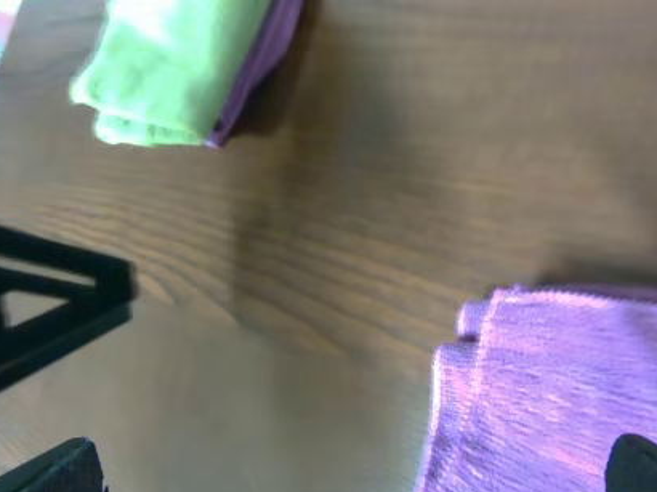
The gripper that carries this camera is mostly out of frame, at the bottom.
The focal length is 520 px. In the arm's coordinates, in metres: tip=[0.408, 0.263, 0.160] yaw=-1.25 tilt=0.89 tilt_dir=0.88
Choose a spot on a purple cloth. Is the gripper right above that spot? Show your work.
Purple cloth: at (580, 366)
Going straight down, the gripper lands at: (525, 459)
Gap right in the image: about 0.024 m
Gap up in the image: about 0.033 m
Image right, in the arm's axes = (cos(yaw), sin(yaw)) = (cos(-1.25), sin(-1.25)) = (0.315, -0.949)
Image up, in the arm's axes = (-sin(yaw), cos(yaw)) = (0.949, 0.315)
Move = gap right * image right + gap up * image up = 0.024 * (0.315, -0.949) + 0.033 * (0.949, 0.315) = (0.039, -0.012) m
Target = tip + move = (0.408, 0.263) + (0.039, -0.012) = (0.447, 0.251) m
Length of the move = sqrt(0.039^2 + (-0.012)^2) = 0.041 m
Lined up (within 0.02 m)? 0.041 >= 0.02, so no
